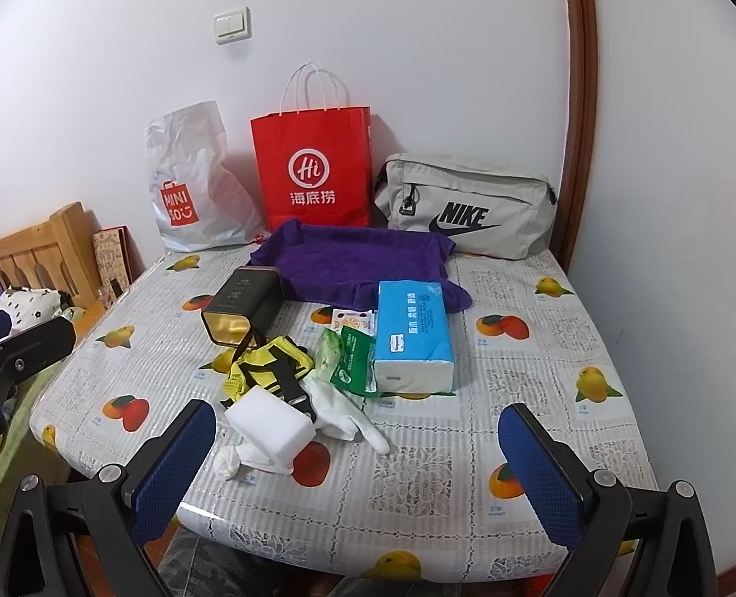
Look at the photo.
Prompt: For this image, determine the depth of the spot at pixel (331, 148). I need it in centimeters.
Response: Approximately 61.6 centimeters

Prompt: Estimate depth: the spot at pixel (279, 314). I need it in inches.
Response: Approximately 20.0 inches

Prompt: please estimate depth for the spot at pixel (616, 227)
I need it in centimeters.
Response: Approximately 55.4 centimeters

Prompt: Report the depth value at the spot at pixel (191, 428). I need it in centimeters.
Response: Approximately 8.7 centimeters

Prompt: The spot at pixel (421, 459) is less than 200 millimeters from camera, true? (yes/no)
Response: No

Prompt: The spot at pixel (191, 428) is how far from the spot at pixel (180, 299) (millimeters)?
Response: Approximately 551 millimeters

